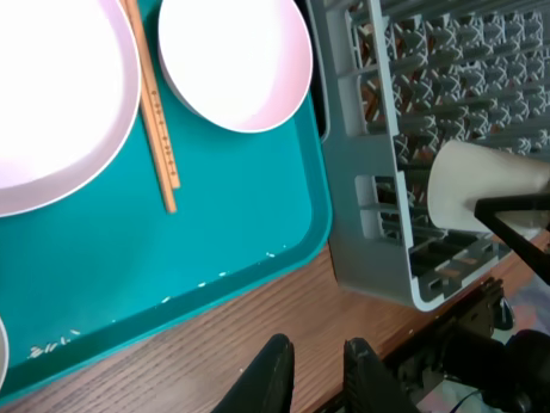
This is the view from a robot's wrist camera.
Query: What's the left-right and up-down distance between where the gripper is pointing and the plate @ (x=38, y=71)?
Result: 179 millimetres left and 48 millimetres up in the gripper's own frame.
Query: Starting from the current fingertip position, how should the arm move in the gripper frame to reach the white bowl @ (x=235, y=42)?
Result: 68 millimetres left, 61 millimetres up and 272 millimetres forward to reach the white bowl @ (x=235, y=42).
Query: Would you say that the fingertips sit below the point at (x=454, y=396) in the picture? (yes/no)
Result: No.
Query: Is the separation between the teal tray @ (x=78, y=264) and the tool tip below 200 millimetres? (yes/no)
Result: No.
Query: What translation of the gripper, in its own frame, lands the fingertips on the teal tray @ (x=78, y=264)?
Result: The hand-frame displacement from the fingertips to the teal tray @ (x=78, y=264) is 171 millimetres left, 78 millimetres down and 158 millimetres forward.
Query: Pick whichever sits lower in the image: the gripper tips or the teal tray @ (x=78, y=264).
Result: In the image, the gripper tips appear lower than the teal tray @ (x=78, y=264).
